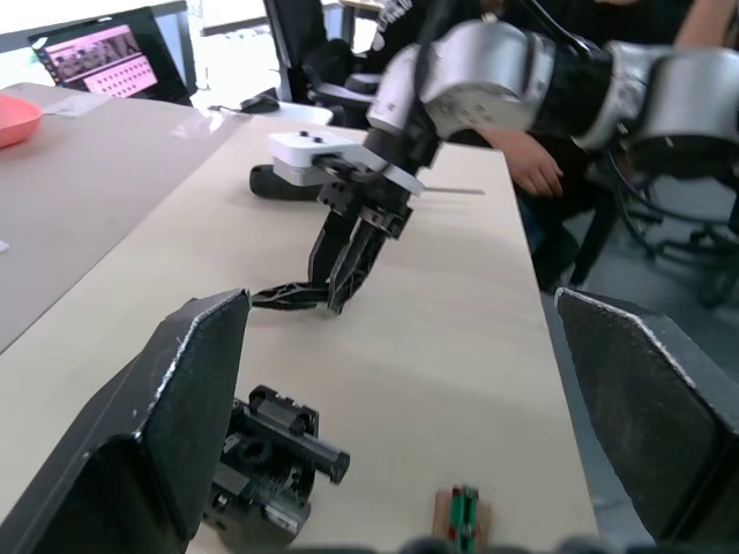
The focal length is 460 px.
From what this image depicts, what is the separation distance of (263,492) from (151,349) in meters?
0.154

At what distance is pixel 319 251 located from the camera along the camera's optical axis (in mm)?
353

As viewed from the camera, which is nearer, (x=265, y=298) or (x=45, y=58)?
(x=265, y=298)

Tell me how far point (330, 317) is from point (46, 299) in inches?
8.80

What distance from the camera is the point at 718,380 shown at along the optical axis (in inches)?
2.47

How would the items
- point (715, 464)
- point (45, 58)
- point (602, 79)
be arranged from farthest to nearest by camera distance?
point (45, 58) > point (602, 79) > point (715, 464)

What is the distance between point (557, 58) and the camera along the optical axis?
282 millimetres

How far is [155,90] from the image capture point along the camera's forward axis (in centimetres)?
101.4

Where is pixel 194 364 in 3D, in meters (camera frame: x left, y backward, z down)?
(0.028, -0.072, 0.014)

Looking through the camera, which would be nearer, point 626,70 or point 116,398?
point 116,398

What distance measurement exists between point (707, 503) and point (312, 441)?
0.573ft

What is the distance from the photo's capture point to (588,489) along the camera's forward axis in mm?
260

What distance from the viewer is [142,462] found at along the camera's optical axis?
59 mm

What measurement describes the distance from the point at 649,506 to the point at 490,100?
0.266 meters

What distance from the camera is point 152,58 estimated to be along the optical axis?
1016mm

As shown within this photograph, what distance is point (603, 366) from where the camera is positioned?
0.083 meters

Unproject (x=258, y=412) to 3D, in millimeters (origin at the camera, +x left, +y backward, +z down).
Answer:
(52, -217, 67)

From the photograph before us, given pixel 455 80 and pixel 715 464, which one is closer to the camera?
pixel 715 464

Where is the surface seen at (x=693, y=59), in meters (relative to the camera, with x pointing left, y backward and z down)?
(-0.199, -0.269, -0.131)

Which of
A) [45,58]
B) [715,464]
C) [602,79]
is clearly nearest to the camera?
[715,464]

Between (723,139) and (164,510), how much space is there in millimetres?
334

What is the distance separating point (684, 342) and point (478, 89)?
24.7 centimetres

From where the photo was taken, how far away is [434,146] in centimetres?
33.4
